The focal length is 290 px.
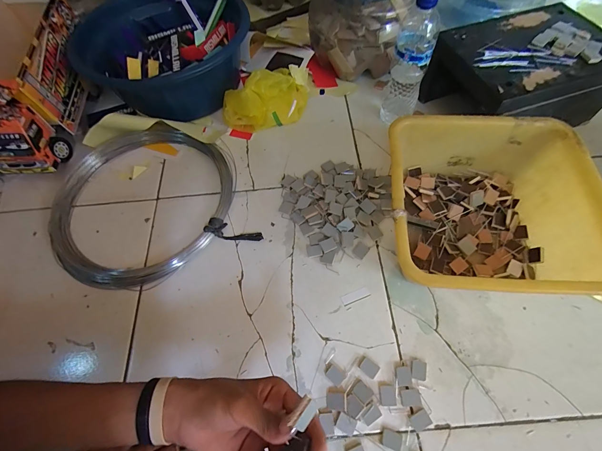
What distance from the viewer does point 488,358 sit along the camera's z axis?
0.407 metres

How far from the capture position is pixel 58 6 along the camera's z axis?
1.970ft

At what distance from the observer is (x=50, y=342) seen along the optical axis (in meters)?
0.456

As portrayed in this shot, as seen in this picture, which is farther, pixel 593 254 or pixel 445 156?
pixel 445 156

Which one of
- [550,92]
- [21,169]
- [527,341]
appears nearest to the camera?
[527,341]

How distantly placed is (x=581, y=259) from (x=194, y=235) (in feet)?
1.876

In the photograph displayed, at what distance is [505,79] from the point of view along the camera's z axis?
0.471m

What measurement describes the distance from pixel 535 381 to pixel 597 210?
0.778 ft

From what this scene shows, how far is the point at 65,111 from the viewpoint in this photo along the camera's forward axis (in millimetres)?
582

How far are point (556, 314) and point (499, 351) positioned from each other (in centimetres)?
10.9

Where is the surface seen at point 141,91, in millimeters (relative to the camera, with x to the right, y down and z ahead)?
(-325, -273, 597)

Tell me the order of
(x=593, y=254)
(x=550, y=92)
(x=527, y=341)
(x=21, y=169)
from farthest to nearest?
1. (x=21, y=169)
2. (x=550, y=92)
3. (x=527, y=341)
4. (x=593, y=254)

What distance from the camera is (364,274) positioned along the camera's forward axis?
1.550 ft

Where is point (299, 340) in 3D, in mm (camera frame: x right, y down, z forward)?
(-2, 173, 439)

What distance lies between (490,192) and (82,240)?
710 millimetres

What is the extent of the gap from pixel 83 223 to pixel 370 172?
0.542 m

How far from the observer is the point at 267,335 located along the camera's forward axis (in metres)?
0.443

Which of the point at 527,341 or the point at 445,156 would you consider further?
the point at 445,156

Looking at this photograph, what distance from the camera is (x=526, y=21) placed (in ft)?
1.761

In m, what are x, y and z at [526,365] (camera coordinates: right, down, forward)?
(0.308, 0.191, 0.400)

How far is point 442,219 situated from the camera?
487 millimetres

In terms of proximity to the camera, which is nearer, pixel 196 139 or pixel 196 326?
pixel 196 326

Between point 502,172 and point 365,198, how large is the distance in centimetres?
23.9
